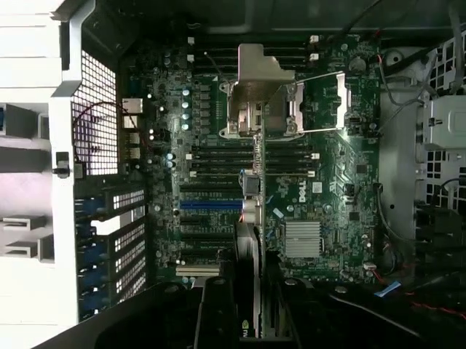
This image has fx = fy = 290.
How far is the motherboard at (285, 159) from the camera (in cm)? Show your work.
Actual span ~ 29.8 cm
Edges: (133, 161), (378, 158)
Span in pixels = sqrt((378 - 133)**2 + (161 - 158)**2) = 245 px
Depth = focal length * actual span / span in pixels = 290 * 29.8 / 245 = 35.3 cm
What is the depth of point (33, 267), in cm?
38.7
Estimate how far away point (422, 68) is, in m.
0.355
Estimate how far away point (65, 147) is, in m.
0.209
